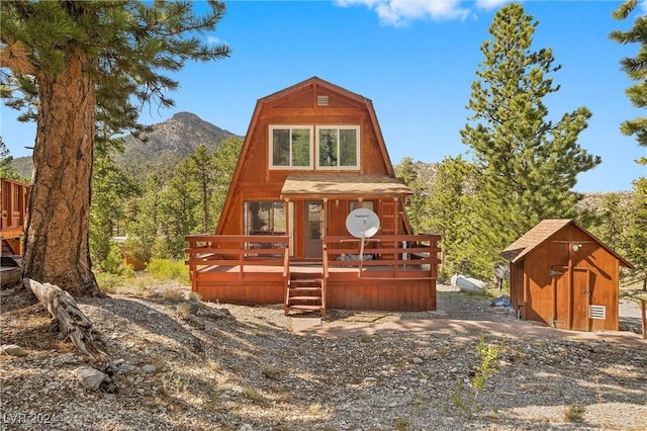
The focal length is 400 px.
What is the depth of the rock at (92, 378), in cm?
402.0
